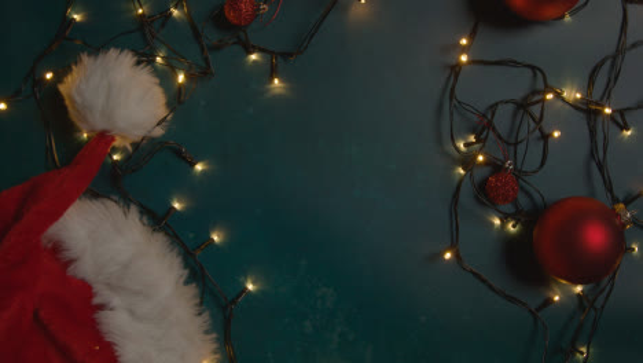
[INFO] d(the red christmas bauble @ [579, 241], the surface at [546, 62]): 16 centimetres
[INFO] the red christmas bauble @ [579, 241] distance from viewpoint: 39 centimetres
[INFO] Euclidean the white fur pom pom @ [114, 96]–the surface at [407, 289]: 28 centimetres
